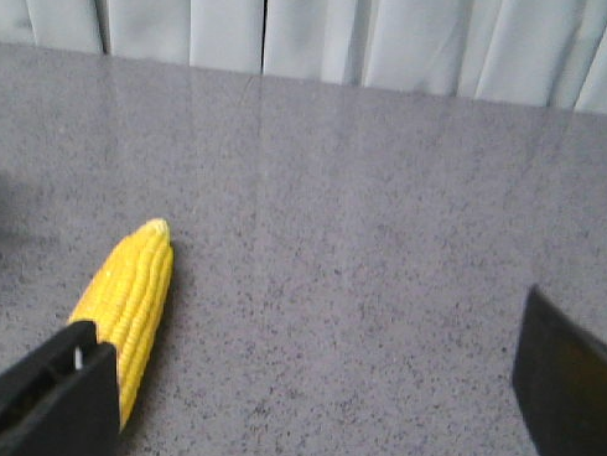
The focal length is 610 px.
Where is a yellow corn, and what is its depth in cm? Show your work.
Location: (124, 298)
Edges: (77, 305), (156, 328)
Size in pixels = √((156 − 77)² + (328 − 305)²) = 82 px
Real size ≈ 4.8 cm
Distance = focal length × real size ÷ size in pixels = 610 × 4.8 ÷ 82 = 35.7 cm
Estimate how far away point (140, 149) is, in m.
0.59
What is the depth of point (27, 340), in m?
0.38
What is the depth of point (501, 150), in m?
0.65
